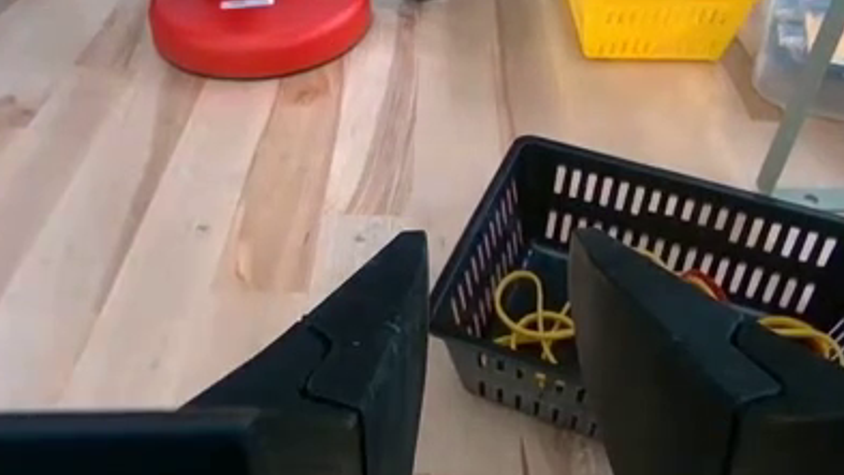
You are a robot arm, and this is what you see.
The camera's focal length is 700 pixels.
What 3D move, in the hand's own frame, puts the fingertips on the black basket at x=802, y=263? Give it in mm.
right by 131, down by 86, forward by 149
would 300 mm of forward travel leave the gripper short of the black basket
nope
